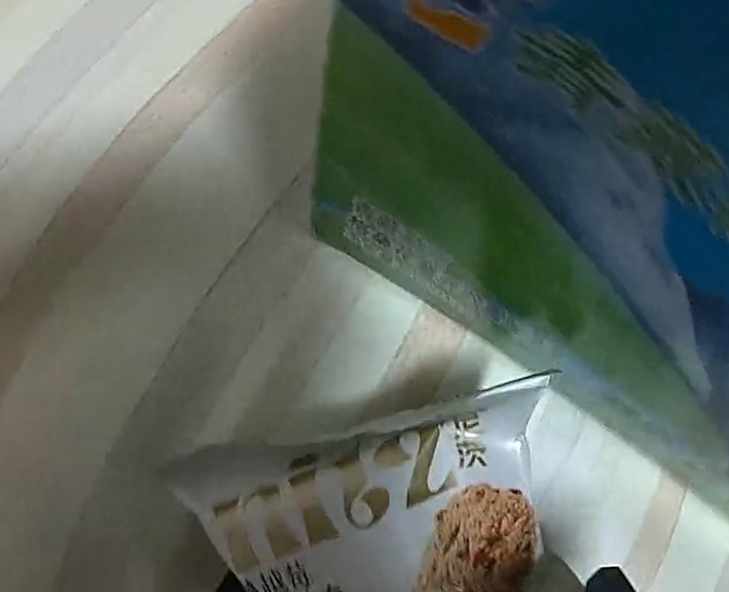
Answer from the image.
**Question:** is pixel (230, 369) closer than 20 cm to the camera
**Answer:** yes

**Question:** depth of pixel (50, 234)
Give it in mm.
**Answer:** That's 114 mm.

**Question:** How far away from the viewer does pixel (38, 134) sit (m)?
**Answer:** That's 0.12 m.

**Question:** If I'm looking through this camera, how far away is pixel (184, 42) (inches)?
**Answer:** 5 in.

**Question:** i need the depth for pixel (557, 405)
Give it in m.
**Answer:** 0.12 m from the camera.

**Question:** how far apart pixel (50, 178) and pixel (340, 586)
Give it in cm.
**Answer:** Around 12 cm.

